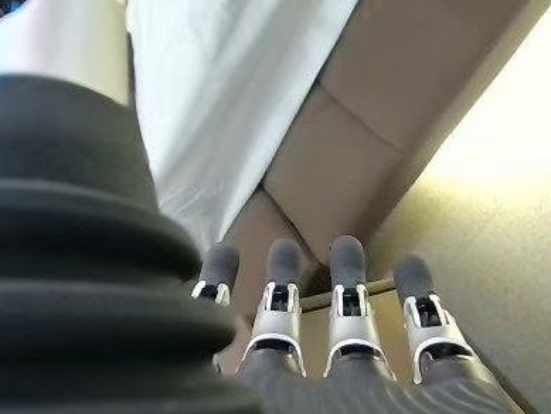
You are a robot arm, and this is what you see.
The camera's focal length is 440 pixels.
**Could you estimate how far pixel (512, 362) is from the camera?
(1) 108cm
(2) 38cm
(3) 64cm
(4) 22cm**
(3) 64cm

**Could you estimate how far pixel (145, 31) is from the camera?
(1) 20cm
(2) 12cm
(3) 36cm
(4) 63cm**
(4) 63cm

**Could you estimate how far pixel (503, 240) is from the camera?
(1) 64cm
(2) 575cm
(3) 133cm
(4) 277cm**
(1) 64cm

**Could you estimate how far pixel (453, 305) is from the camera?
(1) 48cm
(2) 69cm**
(2) 69cm

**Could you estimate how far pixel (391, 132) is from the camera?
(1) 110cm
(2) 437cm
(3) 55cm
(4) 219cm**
(3) 55cm

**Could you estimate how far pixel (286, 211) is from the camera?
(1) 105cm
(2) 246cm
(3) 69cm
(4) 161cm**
(3) 69cm

